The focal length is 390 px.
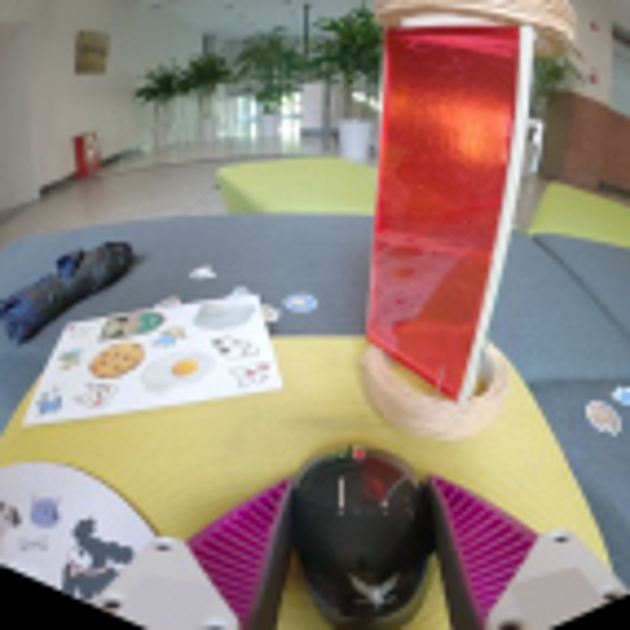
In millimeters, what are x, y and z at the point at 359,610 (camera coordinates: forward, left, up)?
(102, -13, -100)

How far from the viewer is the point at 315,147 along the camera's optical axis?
4.565 metres

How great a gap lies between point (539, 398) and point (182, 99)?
6436 millimetres

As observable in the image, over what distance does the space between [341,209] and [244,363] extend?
56.5 centimetres

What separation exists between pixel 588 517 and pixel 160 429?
276mm

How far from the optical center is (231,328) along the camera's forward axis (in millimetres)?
331

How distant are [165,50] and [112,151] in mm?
2299

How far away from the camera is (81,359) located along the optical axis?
0.294 m

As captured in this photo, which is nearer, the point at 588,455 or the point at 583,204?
the point at 588,455

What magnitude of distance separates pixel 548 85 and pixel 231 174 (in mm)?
3919

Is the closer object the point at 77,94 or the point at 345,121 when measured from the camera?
the point at 345,121

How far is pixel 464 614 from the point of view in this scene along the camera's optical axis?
0.066 m

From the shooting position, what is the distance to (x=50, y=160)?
3669mm

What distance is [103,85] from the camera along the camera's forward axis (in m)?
4.229

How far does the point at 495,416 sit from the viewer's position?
237 millimetres

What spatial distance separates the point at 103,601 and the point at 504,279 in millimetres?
595

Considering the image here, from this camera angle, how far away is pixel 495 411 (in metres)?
0.225

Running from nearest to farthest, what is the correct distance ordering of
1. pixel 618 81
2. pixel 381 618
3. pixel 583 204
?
pixel 381 618, pixel 583 204, pixel 618 81

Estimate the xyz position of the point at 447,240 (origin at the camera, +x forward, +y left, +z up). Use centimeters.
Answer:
(18.2, -6.5, 3.8)

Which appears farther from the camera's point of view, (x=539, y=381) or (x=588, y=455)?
(x=539, y=381)

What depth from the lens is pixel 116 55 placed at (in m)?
4.235

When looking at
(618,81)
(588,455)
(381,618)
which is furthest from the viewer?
(618,81)

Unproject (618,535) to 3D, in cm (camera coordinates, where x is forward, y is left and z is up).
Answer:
(18.4, -22.9, -16.9)
